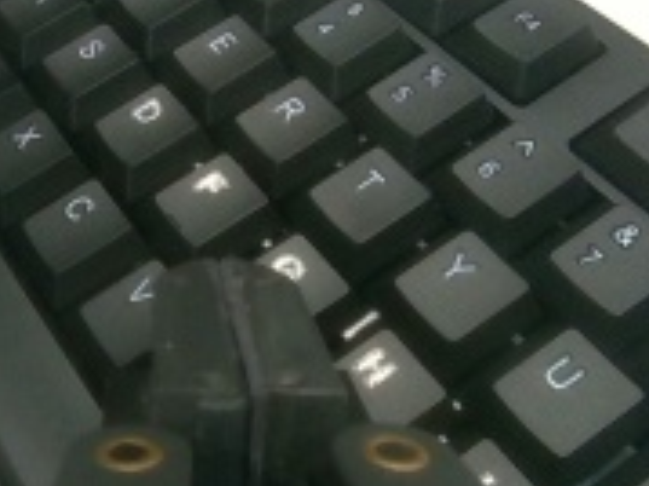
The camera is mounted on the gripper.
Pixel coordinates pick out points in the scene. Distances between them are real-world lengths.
- range the point at [139, 48] to the point at [251, 306]: 0.074 metres
- range the point at [135, 451] to the point at [241, 197]: 0.060 metres
- direct distance the point at [299, 226]–the point at [183, 302]: 0.042 metres
- closer one (the point at [299, 226], the point at [135, 451]): The point at [135, 451]
- camera depth of the point at [63, 110]: 0.133 metres
- the point at [251, 306] depth from viewpoint: 0.086 metres
- the point at [139, 48] distance from lens: 0.140 metres
